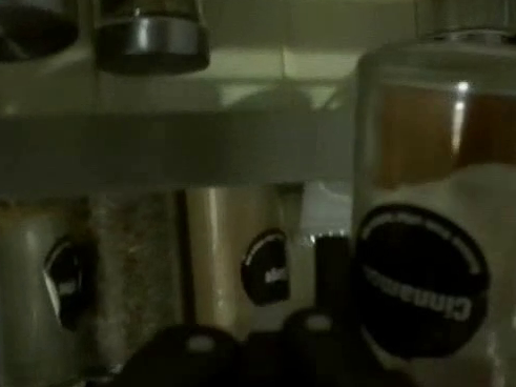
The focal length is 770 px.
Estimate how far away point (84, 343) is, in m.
0.27
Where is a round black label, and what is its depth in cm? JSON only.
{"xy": [422, 275], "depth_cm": 14.3}
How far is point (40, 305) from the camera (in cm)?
25.7
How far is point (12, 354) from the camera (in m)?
0.26
